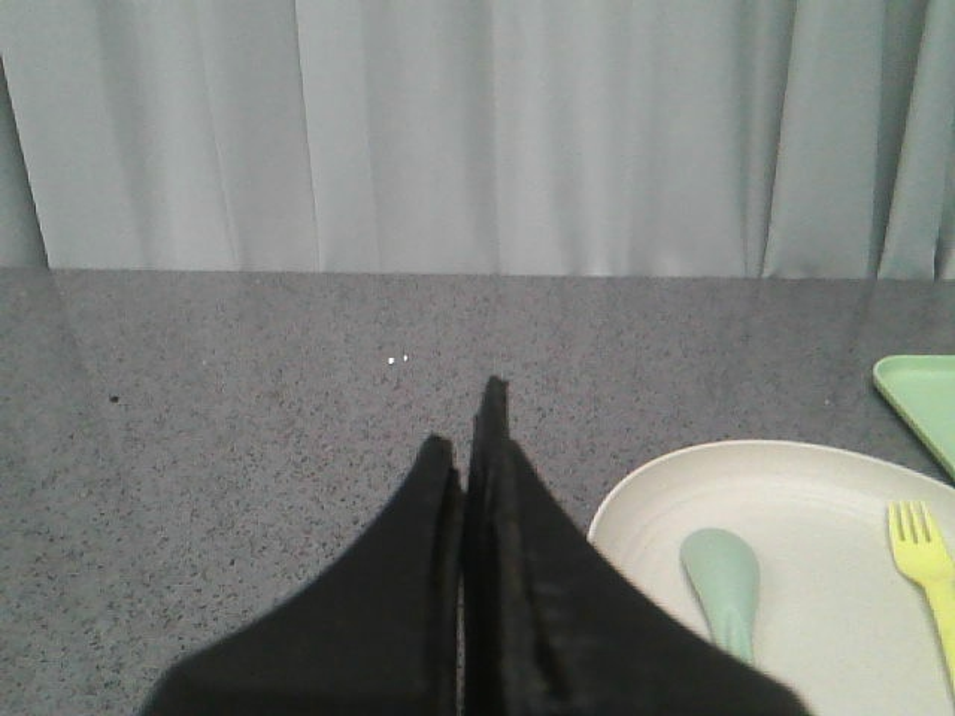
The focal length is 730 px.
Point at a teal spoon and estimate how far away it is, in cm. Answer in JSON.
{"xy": [721, 563], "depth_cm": 36.7}
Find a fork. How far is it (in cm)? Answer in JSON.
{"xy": [919, 552], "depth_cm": 38.2}
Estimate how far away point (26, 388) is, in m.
0.558
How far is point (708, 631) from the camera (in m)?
0.349
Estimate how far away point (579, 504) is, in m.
0.433
